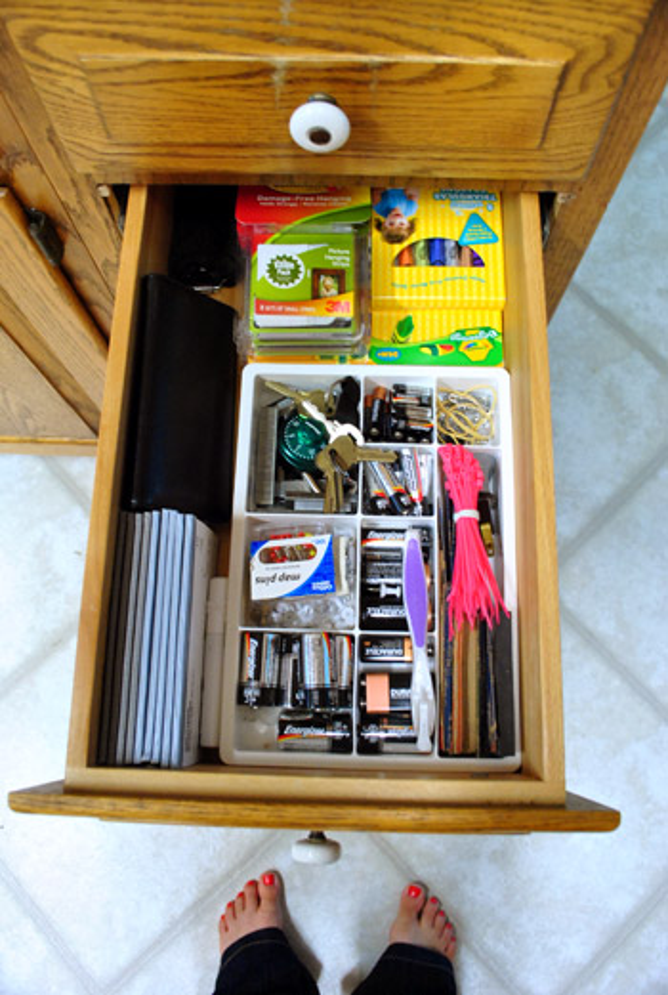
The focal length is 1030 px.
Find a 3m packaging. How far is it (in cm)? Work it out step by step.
Location: (304, 268)
Edge pixels: (298, 190), (312, 354)
Span in the image = sqrt((312 - 298)^2 + (354 - 190)^2) = 165 px
Real span: about 12.6 cm
Depth = focal length * real span / span in the image = 1030 * 12.6 / 165 = 78.7 cm
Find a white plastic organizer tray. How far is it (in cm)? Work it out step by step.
Location: (350, 531)
Edge pixels: (312, 764), (384, 371)
Span in the image = sqrt((384 - 312)^2 + (764 - 371)^2) = 400 px
Real span: about 30.8 cm
Depth = focal length * real span / span in the image = 1030 * 30.8 / 400 = 79.3 cm
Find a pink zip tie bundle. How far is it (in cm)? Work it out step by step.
Location: (468, 543)
Edge pixels: (459, 445), (476, 623)
Span in the image = sqrt((476 - 459)^2 + (623 - 445)^2) = 179 px
Real span: about 13.2 cm
Depth = focal length * real span / span in the image = 1030 * 13.2 / 179 = 76.0 cm
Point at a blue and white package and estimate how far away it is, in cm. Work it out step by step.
Location: (292, 568)
Edge pixels: (250, 573), (334, 562)
Span in the image = sqrt((334 - 250)^2 + (573 - 562)^2) = 85 px
Real span: about 6.4 cm
Depth = focal length * real span / span in the image = 1030 * 6.4 / 85 = 77.6 cm
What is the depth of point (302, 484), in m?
0.810
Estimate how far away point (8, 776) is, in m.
1.084
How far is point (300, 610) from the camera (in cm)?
79.6
